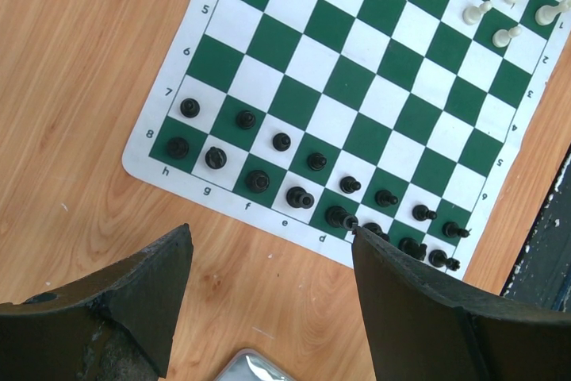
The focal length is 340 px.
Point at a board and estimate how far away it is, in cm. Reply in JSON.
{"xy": [386, 85], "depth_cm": 30.9}
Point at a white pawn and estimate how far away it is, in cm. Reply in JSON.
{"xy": [503, 36], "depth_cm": 31.9}
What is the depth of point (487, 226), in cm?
34.1
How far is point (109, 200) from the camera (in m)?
0.281
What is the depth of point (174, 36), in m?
0.280
